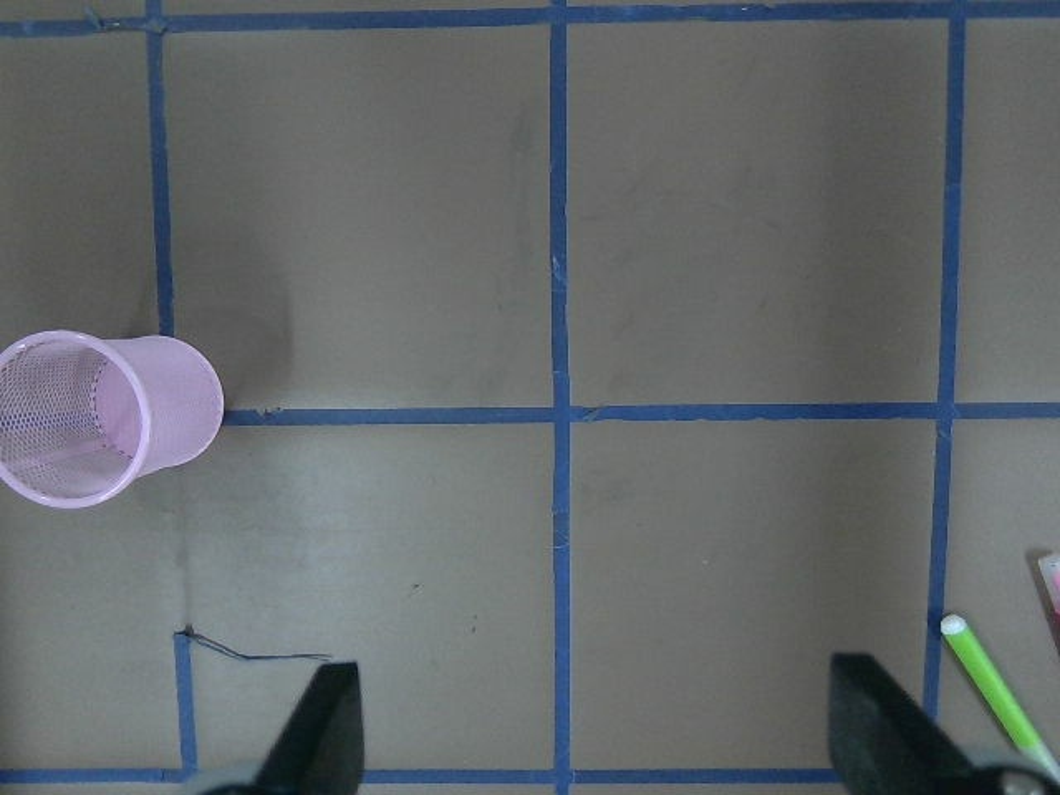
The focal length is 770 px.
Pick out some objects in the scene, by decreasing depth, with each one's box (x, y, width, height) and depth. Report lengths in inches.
green marker: [941, 614, 119, 168]; 18.9 in
pink mesh cup: [0, 331, 224, 177]; 18.4 in

